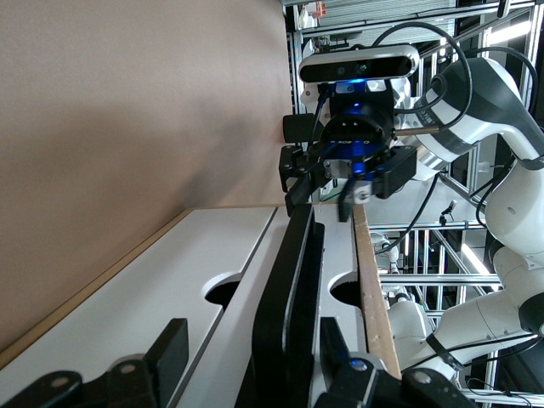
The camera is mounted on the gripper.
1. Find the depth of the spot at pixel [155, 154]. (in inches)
13.5 inches
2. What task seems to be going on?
Opening or closing a drawer or door
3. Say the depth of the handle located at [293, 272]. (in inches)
6.8 inches
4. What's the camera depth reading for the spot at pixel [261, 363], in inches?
5.3 inches
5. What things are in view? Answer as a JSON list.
["robot arms", "black grippers", "camera", "cables", "white panels with rounded cutouts", "wooden edging", "black bar", "metal frame", "beige surface"]
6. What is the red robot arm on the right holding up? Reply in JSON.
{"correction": "The robot arm on the right is white and grey, not red", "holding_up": "a black gripper with a camera mounted on it"}
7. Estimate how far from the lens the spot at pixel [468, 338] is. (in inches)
27.5 inches
